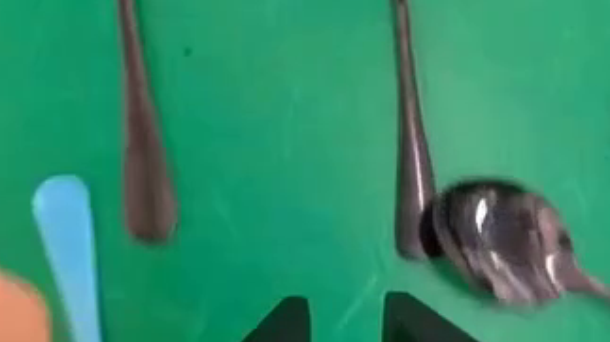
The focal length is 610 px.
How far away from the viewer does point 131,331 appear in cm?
21.5

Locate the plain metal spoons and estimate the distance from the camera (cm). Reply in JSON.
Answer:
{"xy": [399, 55], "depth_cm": 23.5}

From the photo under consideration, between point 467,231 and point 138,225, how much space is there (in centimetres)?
11.7

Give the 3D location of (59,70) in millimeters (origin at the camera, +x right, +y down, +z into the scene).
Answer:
(-97, -39, 239)

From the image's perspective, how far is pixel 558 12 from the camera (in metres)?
0.24

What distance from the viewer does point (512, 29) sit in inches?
9.26

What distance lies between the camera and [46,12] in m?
0.24

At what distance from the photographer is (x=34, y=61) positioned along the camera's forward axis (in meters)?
0.24

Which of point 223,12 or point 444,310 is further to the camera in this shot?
point 223,12

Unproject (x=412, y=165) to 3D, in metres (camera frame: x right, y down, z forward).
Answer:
(0.039, -0.002, 0.225)

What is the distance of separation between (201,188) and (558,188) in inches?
5.06

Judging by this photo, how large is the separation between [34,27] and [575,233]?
0.22m

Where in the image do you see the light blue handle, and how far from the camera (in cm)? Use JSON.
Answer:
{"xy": [72, 291], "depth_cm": 21.8}

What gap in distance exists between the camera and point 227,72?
0.24m

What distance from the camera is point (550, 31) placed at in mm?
234

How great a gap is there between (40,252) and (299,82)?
11.6 centimetres

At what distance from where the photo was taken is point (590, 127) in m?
0.23

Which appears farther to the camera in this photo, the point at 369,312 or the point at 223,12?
the point at 223,12
